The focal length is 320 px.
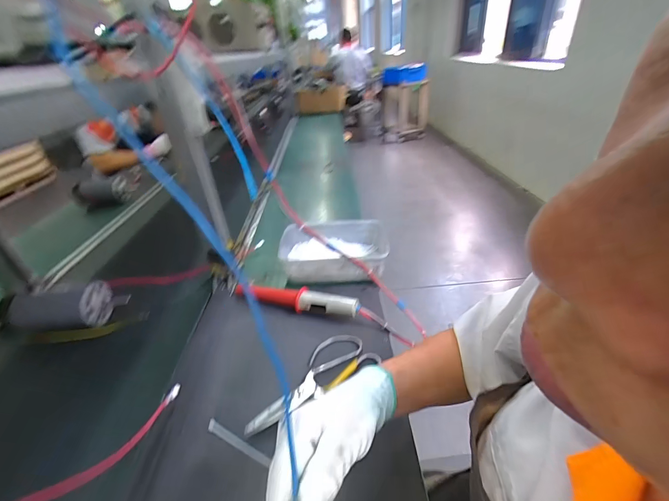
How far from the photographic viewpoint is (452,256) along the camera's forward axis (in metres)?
1.991

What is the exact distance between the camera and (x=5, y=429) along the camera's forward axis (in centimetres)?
55.5

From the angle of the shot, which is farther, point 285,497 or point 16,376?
point 16,376

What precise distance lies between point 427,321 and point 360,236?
92.9cm

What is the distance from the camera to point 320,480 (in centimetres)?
21.9

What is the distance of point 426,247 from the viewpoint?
6.555ft

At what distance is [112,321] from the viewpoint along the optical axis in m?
0.614

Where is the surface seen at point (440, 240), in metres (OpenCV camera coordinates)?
(0.713, -0.062, 2.126)

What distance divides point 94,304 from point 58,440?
0.821 feet

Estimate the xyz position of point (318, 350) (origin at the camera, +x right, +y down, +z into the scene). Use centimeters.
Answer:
(-2.5, 16.2, 50.9)

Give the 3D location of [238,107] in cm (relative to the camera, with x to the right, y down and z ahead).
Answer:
(-16.5, -24.5, 54.7)

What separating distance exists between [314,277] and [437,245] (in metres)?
1.603

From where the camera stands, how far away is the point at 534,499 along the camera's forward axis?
20.2 centimetres

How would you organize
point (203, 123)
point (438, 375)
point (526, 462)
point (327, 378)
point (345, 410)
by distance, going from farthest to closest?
point (203, 123), point (327, 378), point (438, 375), point (345, 410), point (526, 462)

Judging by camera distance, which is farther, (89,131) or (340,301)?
(89,131)

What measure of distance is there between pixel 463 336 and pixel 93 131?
6.250 ft

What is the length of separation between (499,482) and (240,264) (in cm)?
59.6

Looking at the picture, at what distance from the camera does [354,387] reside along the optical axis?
30.4cm

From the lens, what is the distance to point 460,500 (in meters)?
0.361

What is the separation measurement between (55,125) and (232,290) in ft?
5.193

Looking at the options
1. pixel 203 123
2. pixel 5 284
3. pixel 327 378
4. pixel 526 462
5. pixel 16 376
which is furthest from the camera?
pixel 5 284

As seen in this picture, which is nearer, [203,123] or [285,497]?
[285,497]

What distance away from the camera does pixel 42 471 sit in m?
0.557
